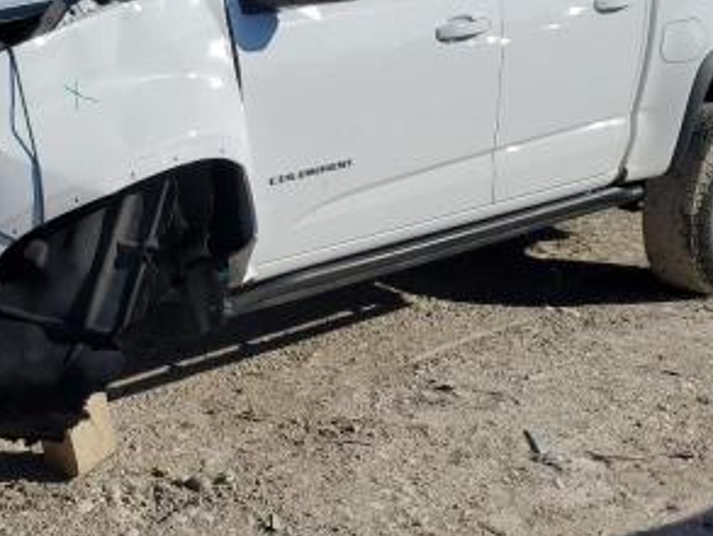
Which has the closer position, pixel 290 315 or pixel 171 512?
pixel 171 512

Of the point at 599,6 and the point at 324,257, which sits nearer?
the point at 324,257

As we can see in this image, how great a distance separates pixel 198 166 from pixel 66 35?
0.61 meters

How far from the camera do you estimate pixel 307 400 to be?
15.2ft

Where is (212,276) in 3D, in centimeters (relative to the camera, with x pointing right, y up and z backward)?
(-43, -3, -391)

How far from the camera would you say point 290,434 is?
4336 mm

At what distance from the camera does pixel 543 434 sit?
14.6 ft

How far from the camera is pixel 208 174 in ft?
12.6

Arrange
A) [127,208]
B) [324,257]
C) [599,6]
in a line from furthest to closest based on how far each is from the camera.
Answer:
1. [599,6]
2. [324,257]
3. [127,208]

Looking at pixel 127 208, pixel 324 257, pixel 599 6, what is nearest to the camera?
pixel 127 208

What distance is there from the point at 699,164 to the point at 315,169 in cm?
222

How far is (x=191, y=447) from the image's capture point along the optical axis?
4.22 meters

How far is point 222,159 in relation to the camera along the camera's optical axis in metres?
3.74

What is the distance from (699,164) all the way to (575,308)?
31.6 inches

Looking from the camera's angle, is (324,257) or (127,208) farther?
(324,257)

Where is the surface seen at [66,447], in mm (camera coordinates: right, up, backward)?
(-870, -538, -3876)

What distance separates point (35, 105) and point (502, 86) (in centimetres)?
197

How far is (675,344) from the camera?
17.6 ft

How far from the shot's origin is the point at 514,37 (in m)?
4.68

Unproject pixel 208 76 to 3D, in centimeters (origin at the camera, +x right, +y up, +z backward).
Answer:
(-42, 55, -368)

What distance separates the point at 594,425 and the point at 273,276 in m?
1.25

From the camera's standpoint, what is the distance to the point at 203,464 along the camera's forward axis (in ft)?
13.5

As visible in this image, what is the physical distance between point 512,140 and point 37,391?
2.11m
